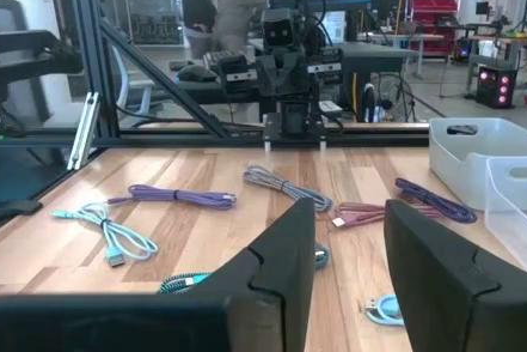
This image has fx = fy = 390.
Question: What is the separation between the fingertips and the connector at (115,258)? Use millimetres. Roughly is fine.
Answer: 384 millimeters.

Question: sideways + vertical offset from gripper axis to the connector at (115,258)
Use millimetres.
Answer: 221 millimeters to the left / 191 millimeters down.

